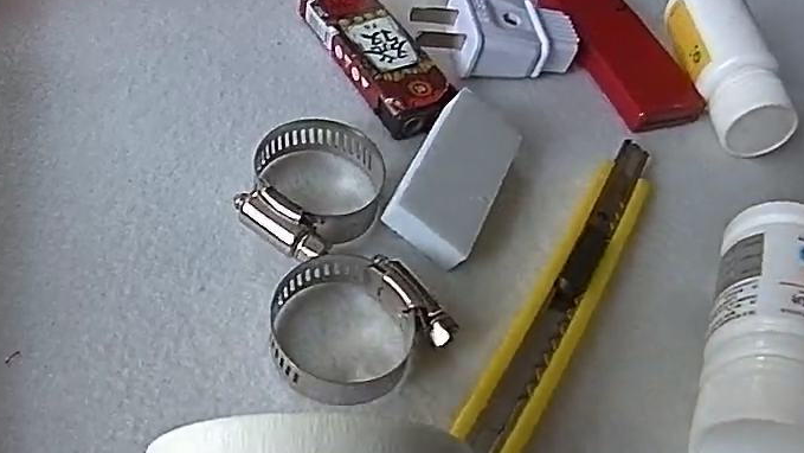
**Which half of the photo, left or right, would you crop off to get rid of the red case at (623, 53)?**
right

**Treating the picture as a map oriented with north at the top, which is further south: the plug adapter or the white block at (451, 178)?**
the white block

